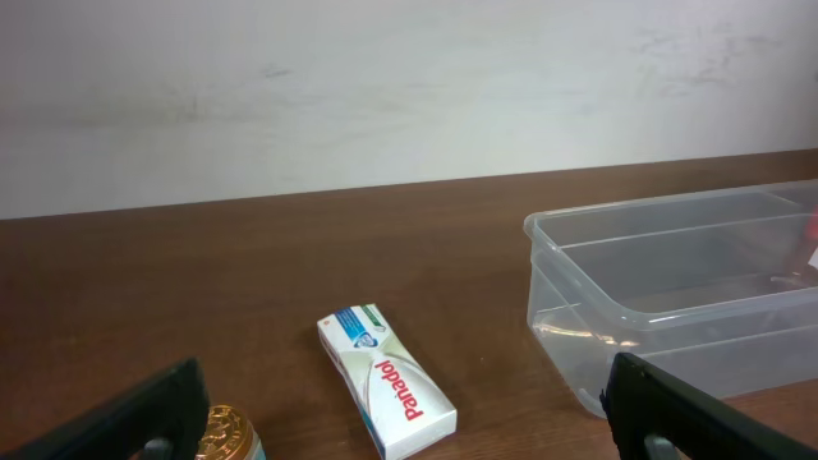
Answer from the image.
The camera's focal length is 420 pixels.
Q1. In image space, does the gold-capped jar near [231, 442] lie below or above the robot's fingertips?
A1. below

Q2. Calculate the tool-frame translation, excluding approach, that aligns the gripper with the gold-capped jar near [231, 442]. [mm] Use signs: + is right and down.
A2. (-90, 117)

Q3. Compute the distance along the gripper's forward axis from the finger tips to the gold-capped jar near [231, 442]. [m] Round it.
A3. 0.07

